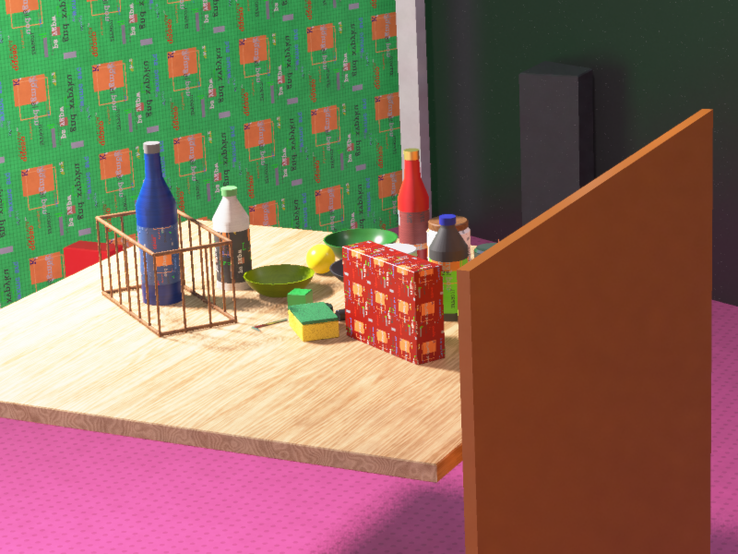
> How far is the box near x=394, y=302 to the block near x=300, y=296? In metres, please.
0.32 m
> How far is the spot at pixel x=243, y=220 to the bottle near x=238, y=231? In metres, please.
0.02 m
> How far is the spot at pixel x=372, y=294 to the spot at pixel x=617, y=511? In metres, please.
0.57 m
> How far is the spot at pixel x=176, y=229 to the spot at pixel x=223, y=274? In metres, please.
0.15 m
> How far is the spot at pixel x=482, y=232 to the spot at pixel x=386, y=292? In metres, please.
3.69 m
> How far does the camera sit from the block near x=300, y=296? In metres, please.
3.73 m
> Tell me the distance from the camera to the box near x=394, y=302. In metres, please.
3.45 m
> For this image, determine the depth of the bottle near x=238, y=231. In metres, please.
3.86 m
